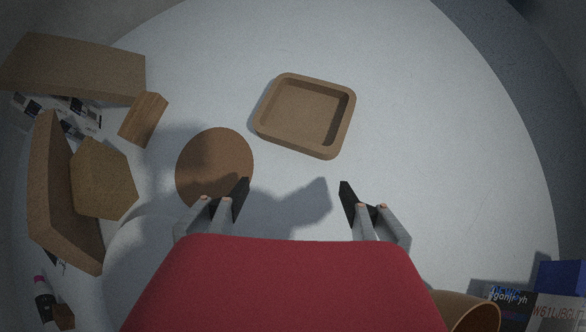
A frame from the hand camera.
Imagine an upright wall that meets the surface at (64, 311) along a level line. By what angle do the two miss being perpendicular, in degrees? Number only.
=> 90
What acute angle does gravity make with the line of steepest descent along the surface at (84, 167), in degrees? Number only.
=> 90
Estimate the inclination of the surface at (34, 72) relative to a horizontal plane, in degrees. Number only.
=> 59
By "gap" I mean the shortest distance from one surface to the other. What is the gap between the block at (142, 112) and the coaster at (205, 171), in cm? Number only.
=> 7
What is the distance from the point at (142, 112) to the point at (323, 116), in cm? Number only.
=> 23
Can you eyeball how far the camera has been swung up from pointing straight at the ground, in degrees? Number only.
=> 19
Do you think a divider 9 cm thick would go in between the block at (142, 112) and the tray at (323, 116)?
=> Yes.
